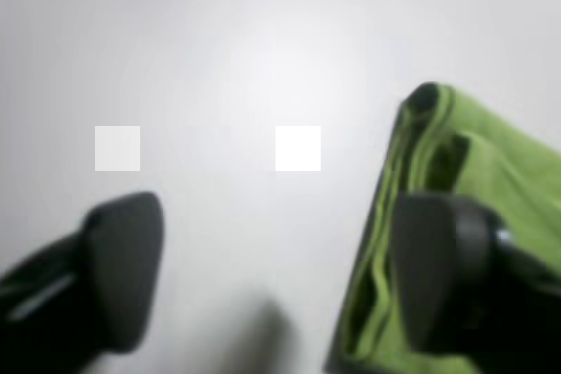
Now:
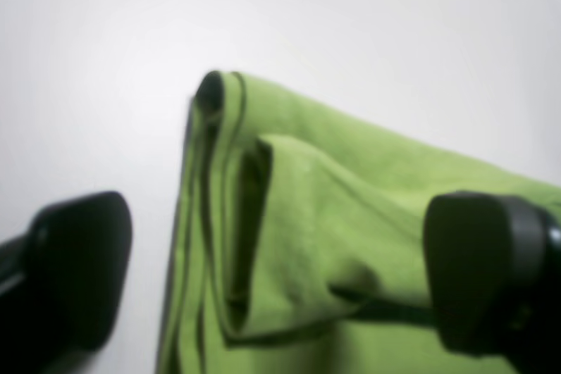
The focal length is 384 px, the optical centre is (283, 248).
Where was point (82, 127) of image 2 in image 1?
[319, 124]
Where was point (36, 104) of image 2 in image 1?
[297, 107]
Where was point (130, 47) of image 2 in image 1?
[352, 77]
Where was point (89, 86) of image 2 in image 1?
[327, 99]
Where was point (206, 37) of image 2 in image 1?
[398, 73]
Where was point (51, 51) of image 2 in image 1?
[310, 76]
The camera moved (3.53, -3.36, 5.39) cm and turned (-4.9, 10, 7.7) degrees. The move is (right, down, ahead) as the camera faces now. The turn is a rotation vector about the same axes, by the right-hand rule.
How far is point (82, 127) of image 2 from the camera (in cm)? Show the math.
In image 1: (319, 124)
Lens distortion: small
With the camera's turn undone = (319, 124) rotated by (4.9, -10, -7.7) degrees = (232, 87)
Parallax in x = 232 - 82 = 150 px
Pixels from centre = 232 - 283 = -51 px
Depth = (focal length × move right - pixels from centre × move ahead) / parallax = (384 × 3.53 - (-51) × 5.39) / 150 = (1355.52 - (-274.89)) / 150 = 1630.41 / 150 = 10.9 cm
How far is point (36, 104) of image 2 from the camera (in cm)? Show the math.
In image 1: (297, 107)
Lens distortion: small
With the camera's turn undone = (297, 107) rotated by (4.9, -10, -7.7) degrees = (207, 70)
Parallax in x = 207 - 36 = 171 px
Pixels from centre = 207 - 283 = -76 px
Depth = (focal length × move right - pixels from centre × move ahead) / parallax = (384 × 3.53 - (-76) × 5.39) / 171 = (1355.52 - (-409.64)) / 171 = 1765.16 / 171 = 10.3 cm
